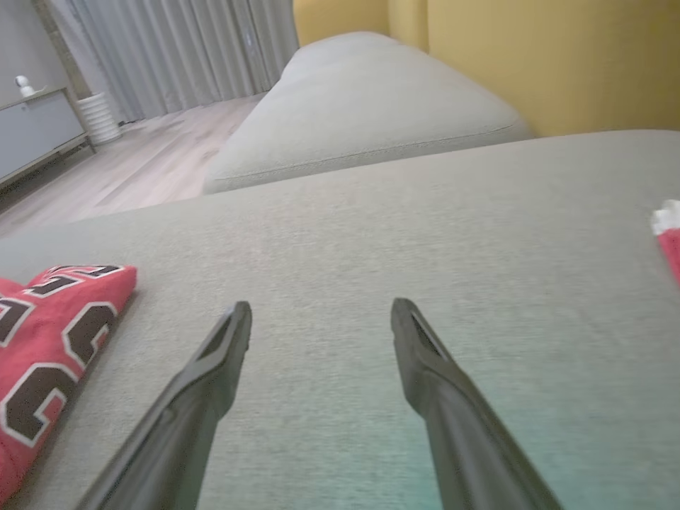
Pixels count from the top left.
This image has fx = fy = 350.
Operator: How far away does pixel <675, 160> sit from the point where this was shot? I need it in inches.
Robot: About 11.6 inches.
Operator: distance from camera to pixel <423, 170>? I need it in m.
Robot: About 0.342 meters.
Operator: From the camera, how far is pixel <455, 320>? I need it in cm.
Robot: About 17.7 centimeters.
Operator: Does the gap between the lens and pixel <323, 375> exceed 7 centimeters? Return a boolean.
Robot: True
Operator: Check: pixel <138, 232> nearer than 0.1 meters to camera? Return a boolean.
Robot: False
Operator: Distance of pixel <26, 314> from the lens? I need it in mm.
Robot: About 172 millimeters.
